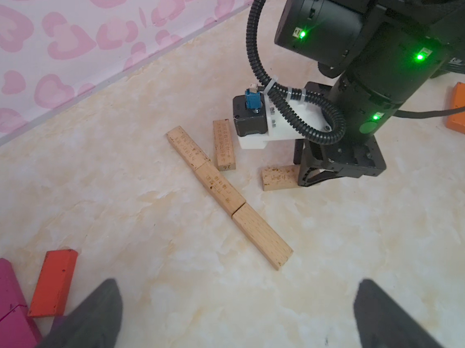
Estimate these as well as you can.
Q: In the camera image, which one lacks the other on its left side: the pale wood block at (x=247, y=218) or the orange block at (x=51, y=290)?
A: the orange block
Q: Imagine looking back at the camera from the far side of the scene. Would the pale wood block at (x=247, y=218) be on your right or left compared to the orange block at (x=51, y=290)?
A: left
